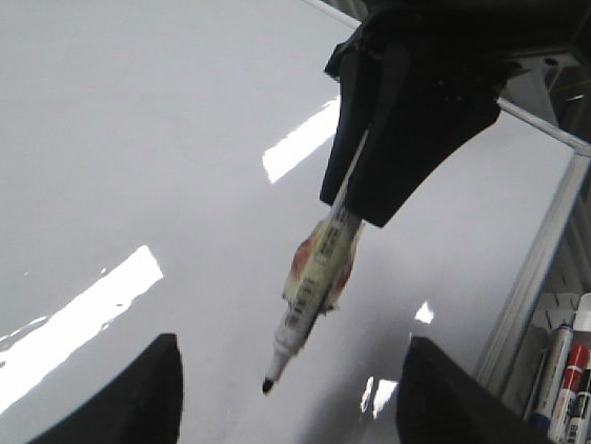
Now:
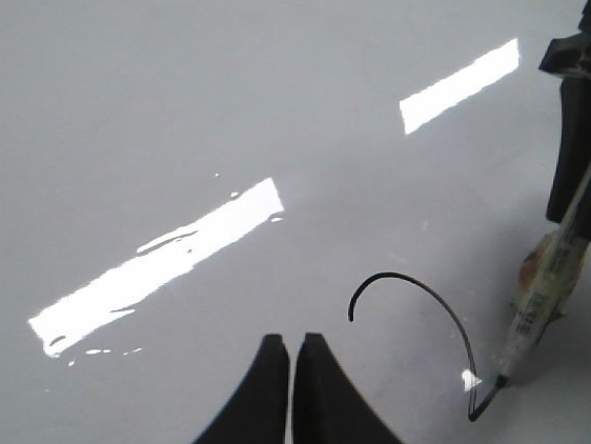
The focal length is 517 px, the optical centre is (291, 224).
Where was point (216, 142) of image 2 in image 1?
[18, 238]
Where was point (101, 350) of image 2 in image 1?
out of view
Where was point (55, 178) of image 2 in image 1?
out of view
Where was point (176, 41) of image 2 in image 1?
out of view
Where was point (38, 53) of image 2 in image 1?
out of view
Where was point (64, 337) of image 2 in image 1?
out of view
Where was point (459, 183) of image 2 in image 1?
[278, 238]
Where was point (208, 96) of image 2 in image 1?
[7, 190]
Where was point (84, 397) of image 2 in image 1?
out of view
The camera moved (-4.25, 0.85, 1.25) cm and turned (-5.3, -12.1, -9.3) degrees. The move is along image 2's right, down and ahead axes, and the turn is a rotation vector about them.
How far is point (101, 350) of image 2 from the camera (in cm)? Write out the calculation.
Same point in image 1: out of view, so can't triangulate
Depth by eye ≈ 23.7 cm
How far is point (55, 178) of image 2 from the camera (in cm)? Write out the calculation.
Same point in image 1: out of view, so can't triangulate
Depth by eye ≈ 27.4 cm
